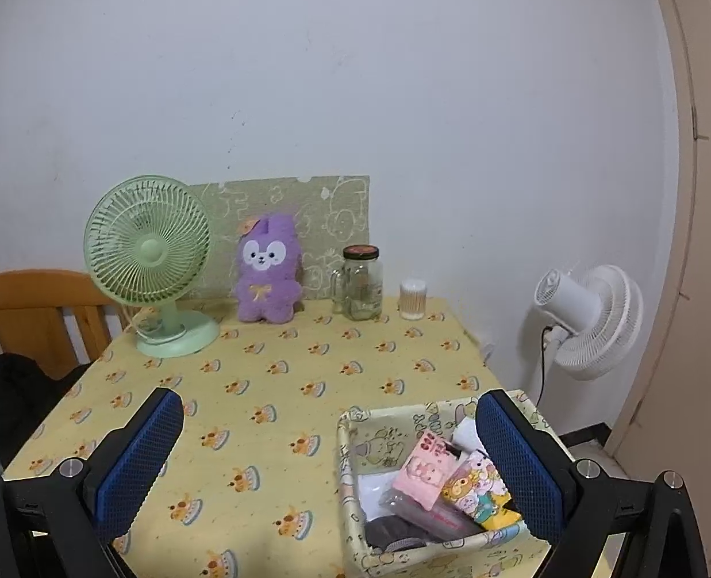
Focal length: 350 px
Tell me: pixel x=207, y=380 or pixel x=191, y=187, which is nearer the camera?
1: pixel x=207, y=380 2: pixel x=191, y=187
1
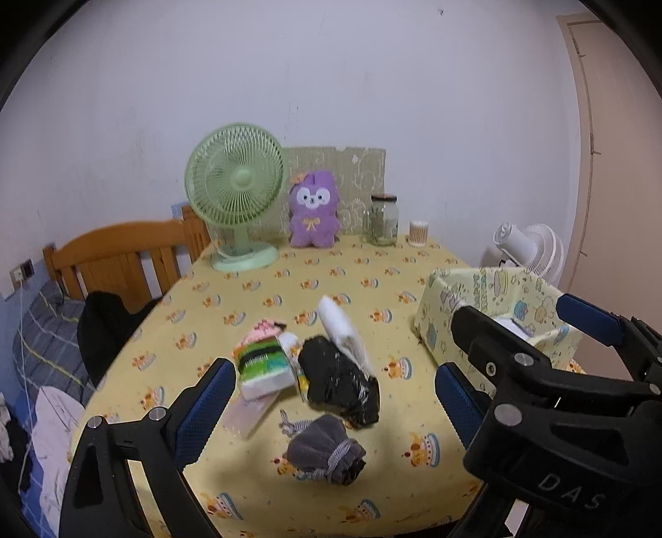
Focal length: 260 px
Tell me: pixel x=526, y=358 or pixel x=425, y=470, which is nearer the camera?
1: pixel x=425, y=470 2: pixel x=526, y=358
2
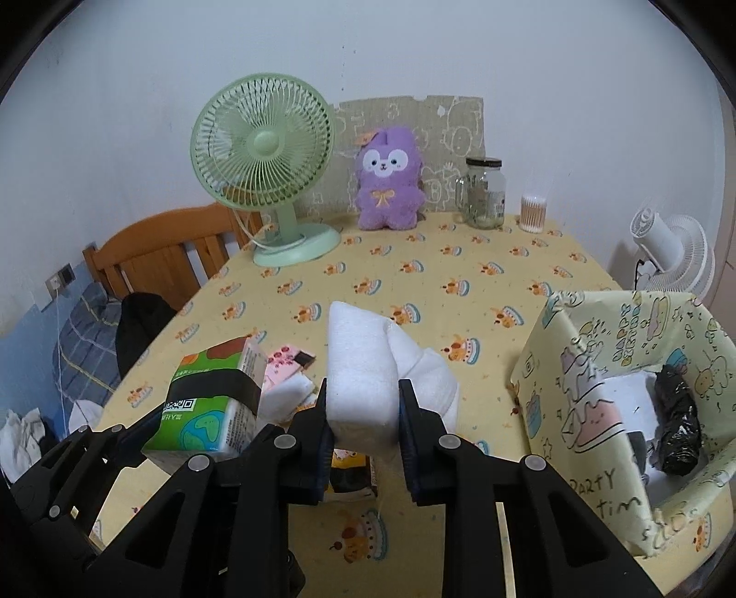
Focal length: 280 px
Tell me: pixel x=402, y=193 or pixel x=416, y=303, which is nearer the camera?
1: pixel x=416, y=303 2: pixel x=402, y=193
1
